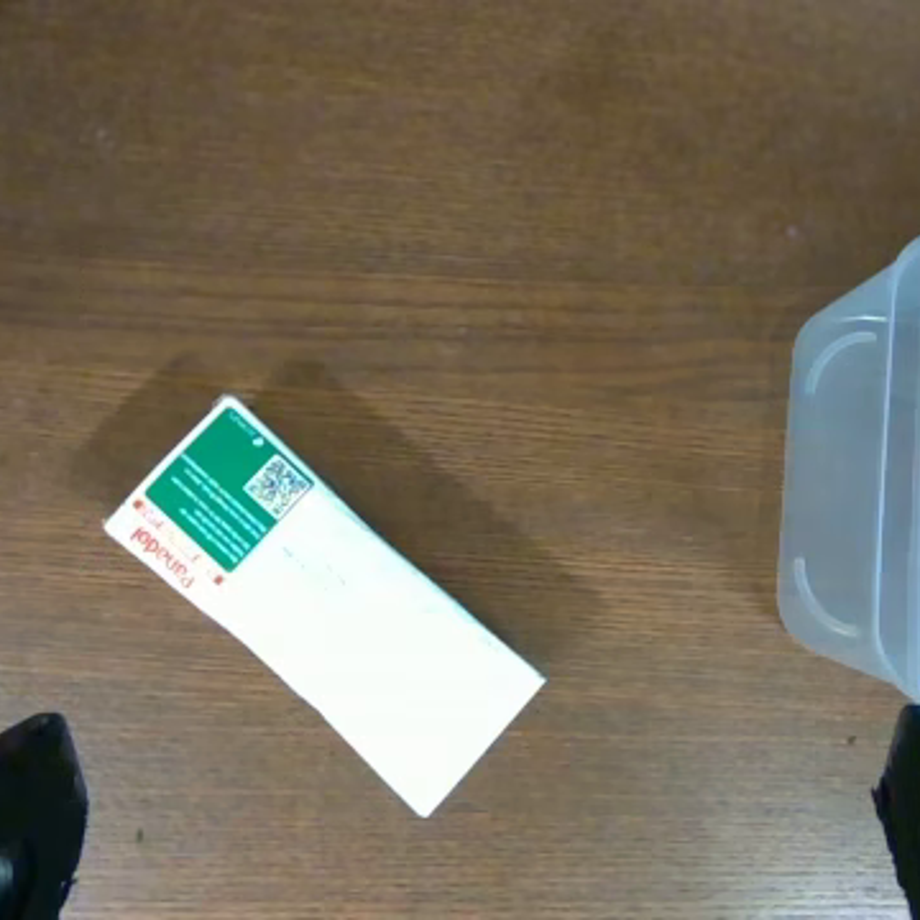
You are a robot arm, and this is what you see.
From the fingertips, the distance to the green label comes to 6 in.
